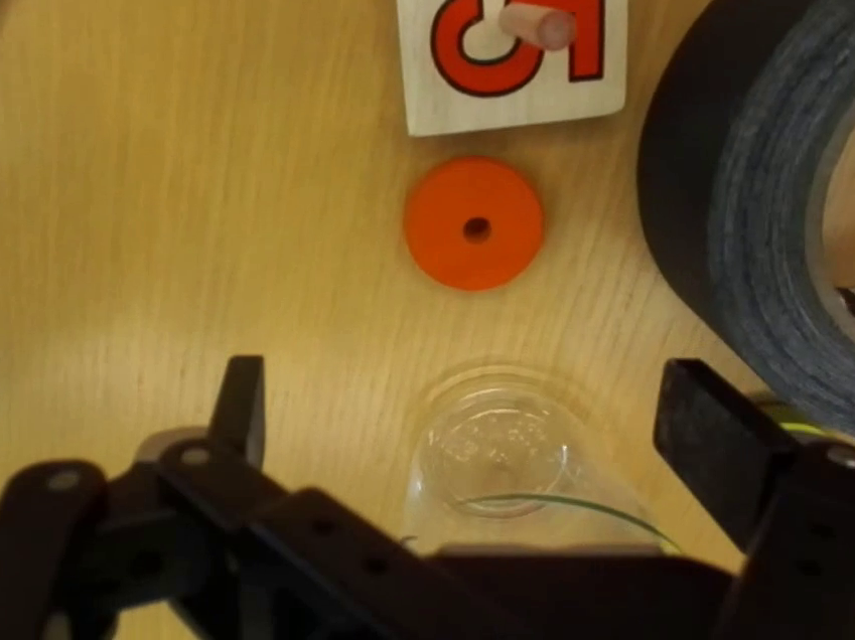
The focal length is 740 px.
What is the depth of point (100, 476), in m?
0.109
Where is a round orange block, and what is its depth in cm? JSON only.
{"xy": [475, 215], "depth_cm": 19.3}
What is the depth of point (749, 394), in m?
0.216
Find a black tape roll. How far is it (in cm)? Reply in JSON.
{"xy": [802, 39], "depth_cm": 13.6}
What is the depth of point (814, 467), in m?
0.112
